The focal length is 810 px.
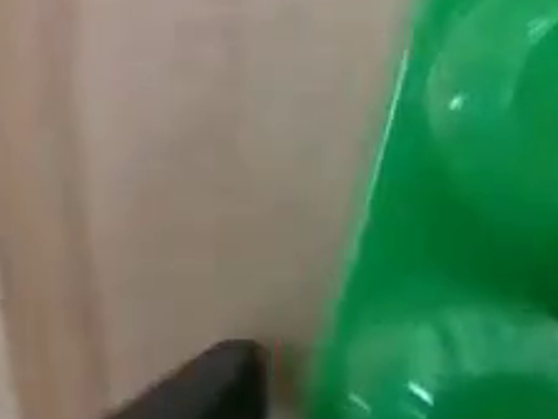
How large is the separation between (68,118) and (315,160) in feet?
0.100

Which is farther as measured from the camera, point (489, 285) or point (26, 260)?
point (26, 260)

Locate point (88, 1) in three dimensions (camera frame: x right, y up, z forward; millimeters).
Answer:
(-22, 25, 99)

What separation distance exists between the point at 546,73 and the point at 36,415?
0.077 metres

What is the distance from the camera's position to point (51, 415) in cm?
10.6

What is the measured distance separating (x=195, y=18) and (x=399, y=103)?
0.111 ft

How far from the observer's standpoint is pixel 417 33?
0.247ft

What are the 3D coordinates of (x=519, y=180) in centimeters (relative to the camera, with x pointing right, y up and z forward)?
(2.0, 0.2, 6.7)

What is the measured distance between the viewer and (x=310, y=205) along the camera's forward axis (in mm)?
102

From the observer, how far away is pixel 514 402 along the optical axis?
6.8 centimetres

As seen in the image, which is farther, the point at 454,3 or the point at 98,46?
the point at 98,46

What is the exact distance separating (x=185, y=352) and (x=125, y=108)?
32 mm

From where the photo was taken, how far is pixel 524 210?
68 mm

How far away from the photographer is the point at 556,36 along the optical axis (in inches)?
2.59

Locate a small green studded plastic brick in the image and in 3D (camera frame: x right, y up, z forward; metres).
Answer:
(506, 255), at (0.022, -0.004, 0.076)

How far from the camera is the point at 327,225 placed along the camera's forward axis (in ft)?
0.334

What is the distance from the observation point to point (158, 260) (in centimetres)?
10.3
